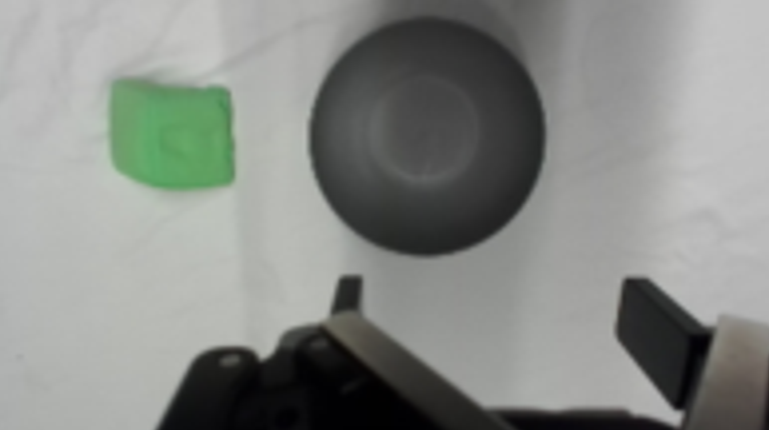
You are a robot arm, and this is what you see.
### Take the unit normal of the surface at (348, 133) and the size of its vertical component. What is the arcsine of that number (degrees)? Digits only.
41

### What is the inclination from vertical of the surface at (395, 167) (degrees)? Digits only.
88

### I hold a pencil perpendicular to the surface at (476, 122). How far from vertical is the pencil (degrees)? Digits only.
19

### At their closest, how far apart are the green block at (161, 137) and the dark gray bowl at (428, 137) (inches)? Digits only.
3.1

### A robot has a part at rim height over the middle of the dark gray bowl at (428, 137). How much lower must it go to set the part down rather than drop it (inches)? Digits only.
2.0

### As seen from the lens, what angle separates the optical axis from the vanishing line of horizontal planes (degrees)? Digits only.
75

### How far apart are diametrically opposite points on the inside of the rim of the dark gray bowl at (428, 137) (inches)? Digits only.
6.6

